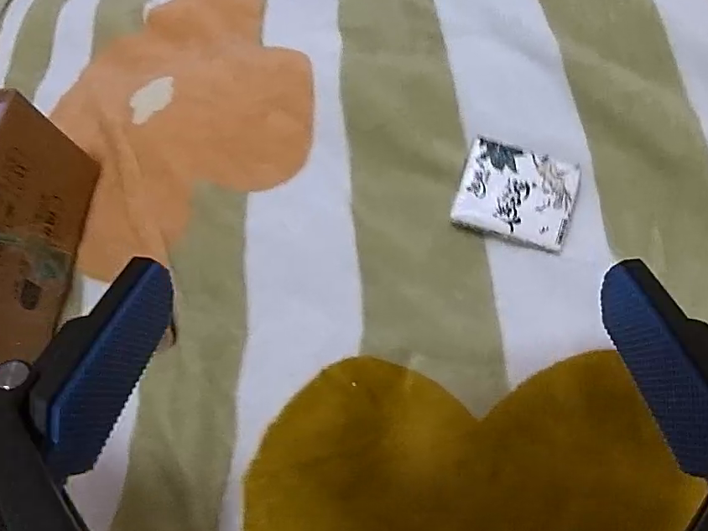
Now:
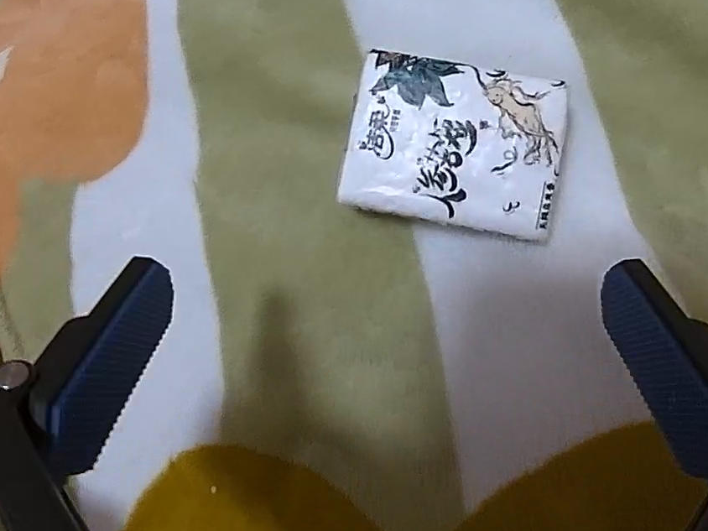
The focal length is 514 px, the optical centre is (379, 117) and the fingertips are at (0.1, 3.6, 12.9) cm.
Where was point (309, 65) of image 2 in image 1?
[429, 136]
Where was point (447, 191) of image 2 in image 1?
[511, 218]
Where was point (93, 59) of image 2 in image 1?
[263, 107]
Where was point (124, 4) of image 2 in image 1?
[289, 70]
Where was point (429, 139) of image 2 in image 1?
[504, 189]
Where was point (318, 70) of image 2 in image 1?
[435, 140]
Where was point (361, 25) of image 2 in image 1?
[467, 118]
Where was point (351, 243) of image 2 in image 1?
[450, 244]
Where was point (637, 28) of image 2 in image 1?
[625, 138]
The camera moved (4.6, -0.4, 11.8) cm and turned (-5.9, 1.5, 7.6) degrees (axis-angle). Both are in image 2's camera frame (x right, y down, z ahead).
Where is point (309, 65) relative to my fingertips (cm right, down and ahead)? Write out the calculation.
In image 1: (429, 136)
Lens distortion: small
With the camera's turn undone = (429, 136) rotated by (5.9, -1.5, -7.6) degrees = (414, 77)
Shift in x = 414 - 309 = 105 px
Pixels from centre = 414 - 379 = 35 px
Depth = (focal length * move right - pixels from centre * move ahead) / shift = (514 * 4.6 - 35 * 11.8) / 105 = (2364.4 - 413) / 105 = 1951.4 / 105 = 18.6 cm
Right of the camera = (x - centre x) * depth / focal length = (309 - 379) * 18.6 / 514 = -2.5 cm
Down from the camera = (y - centre y) * depth / focal length = (65 - 117) * 18.6 / 514 = -1.9 cm
From the fingertips = (right, down, depth) - fingertips = (-2.5, -1.9, 18.6) - (0.1, 3.6, 12.9) = (-2.6, -5.5, 5.7) cm
Between the fingers? no
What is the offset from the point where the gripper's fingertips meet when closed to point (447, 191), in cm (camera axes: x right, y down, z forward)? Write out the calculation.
In image 1: (511, 218)
Lens distortion: too large to triangulate
Estimated depth: about 13.9 cm
Right of the camera = (x - centre x) * depth / focal length = (447 - 379) * 13.9 / 514 = 1.8 cm
Down from the camera = (y - centre y) * depth / focal length = (191 - 117) * 13.9 / 514 = 2.0 cm
From the fingertips = (right, down, depth) - fingertips = (1.8, 2.0, 13.9) - (0.1, 3.6, 12.9) = (1.7, -1.6, 1.0) cm
Between the fingers? maybe
